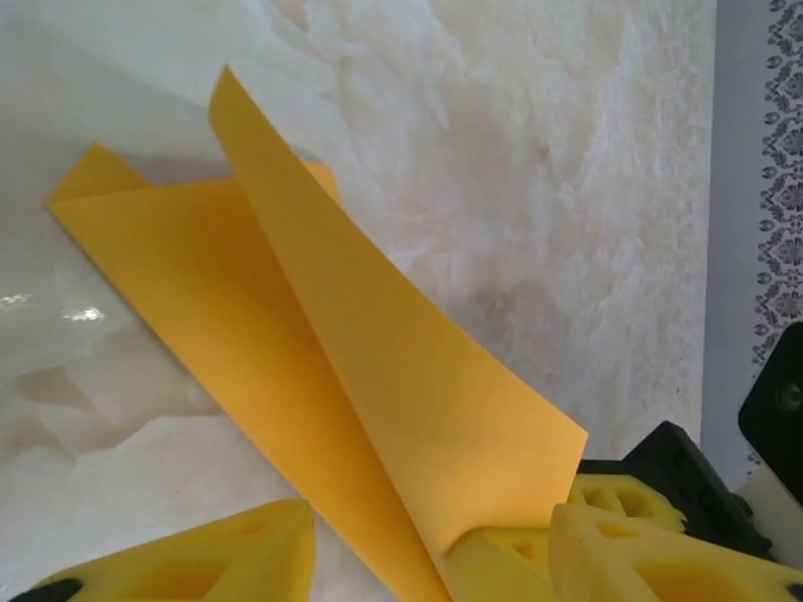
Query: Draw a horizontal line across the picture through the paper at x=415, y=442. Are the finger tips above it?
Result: No.
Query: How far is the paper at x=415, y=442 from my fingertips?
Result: ~2.7 centimetres.
